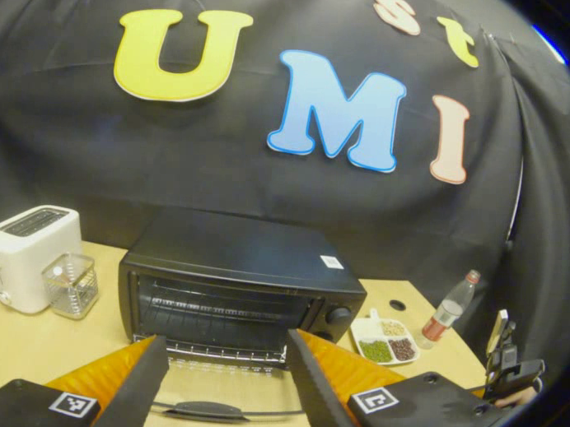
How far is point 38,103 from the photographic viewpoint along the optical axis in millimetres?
411

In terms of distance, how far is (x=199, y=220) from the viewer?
1.574ft

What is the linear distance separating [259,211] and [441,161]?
0.600 m

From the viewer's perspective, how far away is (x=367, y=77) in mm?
618

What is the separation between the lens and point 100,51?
16.72 inches

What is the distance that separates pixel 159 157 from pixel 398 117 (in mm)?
664

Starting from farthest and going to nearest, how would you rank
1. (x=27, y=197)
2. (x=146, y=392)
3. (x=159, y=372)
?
(x=27, y=197) → (x=159, y=372) → (x=146, y=392)

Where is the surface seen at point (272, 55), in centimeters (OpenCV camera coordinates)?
(-0.4, -45.0, 55.4)

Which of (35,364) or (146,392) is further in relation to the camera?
(35,364)

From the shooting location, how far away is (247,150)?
62.4cm

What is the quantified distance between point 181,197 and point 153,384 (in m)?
0.589

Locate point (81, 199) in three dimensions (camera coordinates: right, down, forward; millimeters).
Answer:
(-543, -48, 553)

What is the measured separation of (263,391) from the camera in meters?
0.323

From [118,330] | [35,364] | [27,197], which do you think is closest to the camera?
[35,364]

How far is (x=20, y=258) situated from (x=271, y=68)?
0.709 metres

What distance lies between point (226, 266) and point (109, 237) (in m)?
0.496

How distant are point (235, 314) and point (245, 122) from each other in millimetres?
487

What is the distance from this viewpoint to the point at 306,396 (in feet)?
0.306

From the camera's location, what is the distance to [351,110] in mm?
637

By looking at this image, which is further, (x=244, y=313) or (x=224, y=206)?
(x=224, y=206)

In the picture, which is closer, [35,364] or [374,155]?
[35,364]

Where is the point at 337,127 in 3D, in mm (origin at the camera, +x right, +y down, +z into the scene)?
(145, -248, 644)

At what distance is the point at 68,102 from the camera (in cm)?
44.7
